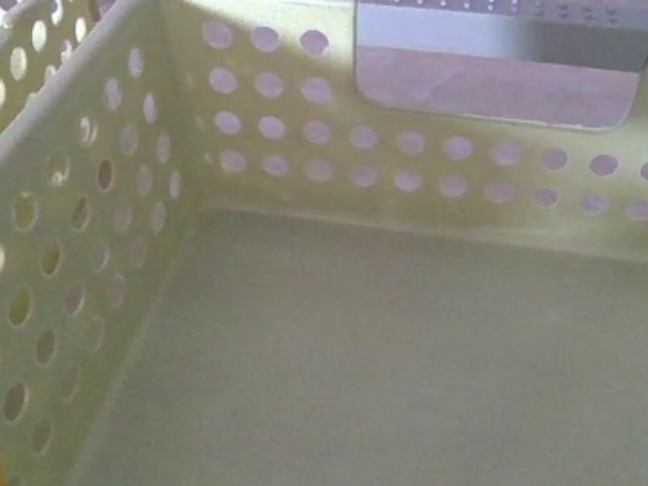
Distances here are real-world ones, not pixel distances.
As the crow flies, the spot at pixel (427, 373) to the spot at pixel (404, 20) is 10.0 centimeters.
The spot at pixel (427, 373) has a depth from the camera of 20.6 centimeters.
The image puts the spot at pixel (211, 224) at a depth of 24.9 centimeters.
In this photo, of the spot at pixel (404, 20) and the spot at pixel (45, 108), the more distant one is the spot at pixel (404, 20).
The spot at pixel (65, 112) has a depth from the camera of 17.1 centimeters.
The estimated depth of the spot at pixel (395, 175) from the camera is 23.4 centimeters.
In camera coordinates, the spot at pixel (20, 105) has a depth of 19.4 centimeters.
